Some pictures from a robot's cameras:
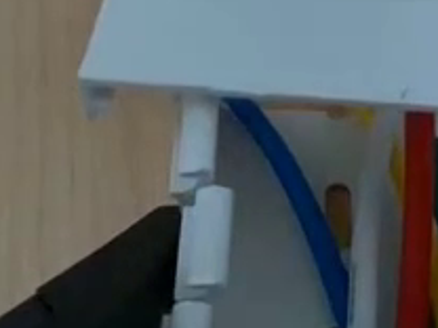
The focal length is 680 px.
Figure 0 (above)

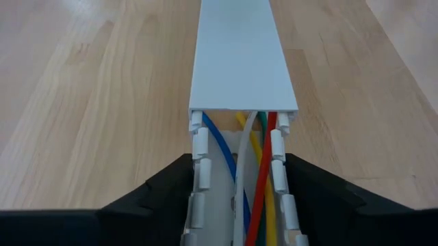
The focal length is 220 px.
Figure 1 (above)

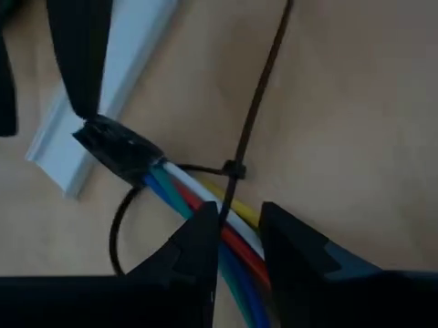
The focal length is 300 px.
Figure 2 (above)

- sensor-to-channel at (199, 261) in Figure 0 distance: 0.084 meters
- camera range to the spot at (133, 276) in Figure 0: 0.081 meters
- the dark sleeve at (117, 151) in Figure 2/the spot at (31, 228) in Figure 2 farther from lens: the spot at (31, 228) in Figure 2
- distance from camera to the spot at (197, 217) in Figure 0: 0.088 meters
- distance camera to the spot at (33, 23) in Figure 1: 0.209 meters
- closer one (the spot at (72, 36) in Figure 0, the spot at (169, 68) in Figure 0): the spot at (169, 68) in Figure 0
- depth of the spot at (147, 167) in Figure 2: 0.126 meters
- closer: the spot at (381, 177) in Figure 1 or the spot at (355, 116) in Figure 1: the spot at (381, 177) in Figure 1
